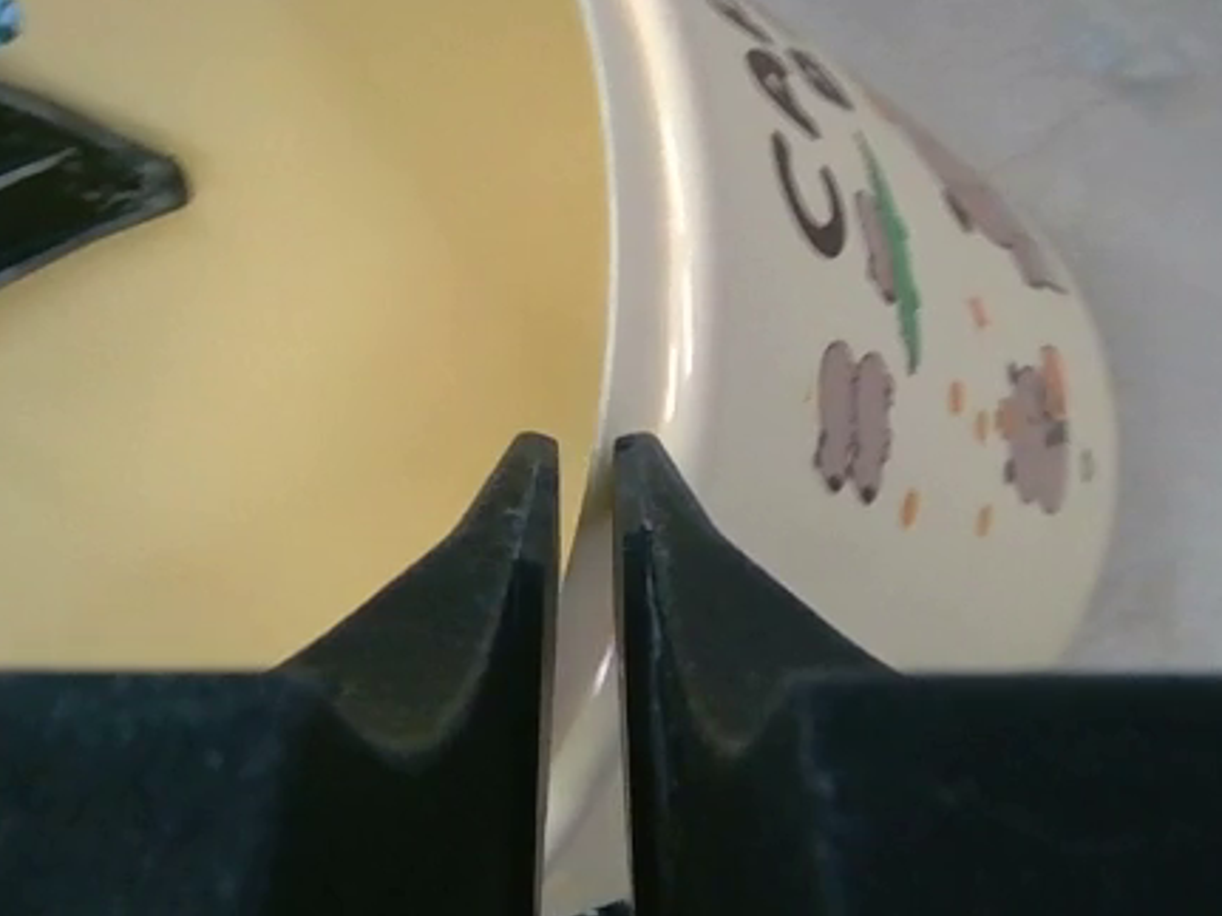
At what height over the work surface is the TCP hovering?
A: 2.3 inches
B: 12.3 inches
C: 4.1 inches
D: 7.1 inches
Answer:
B
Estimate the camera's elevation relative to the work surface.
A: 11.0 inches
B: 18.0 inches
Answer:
B
